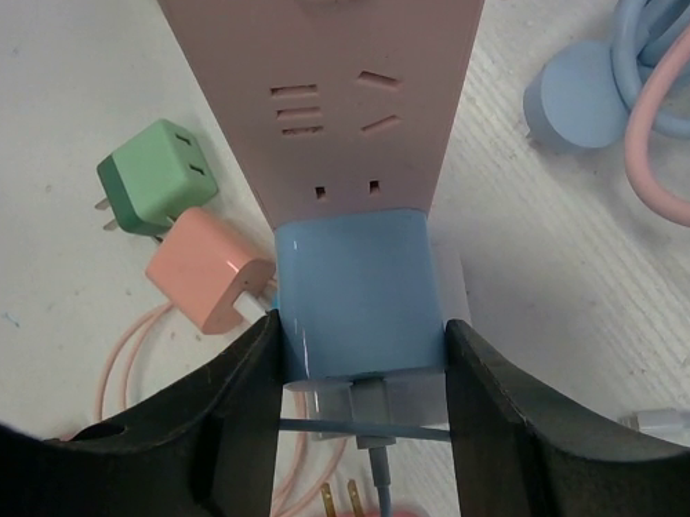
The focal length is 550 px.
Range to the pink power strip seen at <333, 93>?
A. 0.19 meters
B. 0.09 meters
B
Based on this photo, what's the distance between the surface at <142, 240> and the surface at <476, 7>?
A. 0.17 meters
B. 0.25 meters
B
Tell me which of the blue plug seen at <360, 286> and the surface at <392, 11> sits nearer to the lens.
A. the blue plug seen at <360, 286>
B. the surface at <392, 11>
B
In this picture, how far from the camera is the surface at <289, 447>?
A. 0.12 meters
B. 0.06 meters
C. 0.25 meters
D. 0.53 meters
C
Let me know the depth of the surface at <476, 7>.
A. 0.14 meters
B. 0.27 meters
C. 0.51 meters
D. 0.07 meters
D
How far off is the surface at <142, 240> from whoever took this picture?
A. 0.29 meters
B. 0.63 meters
A
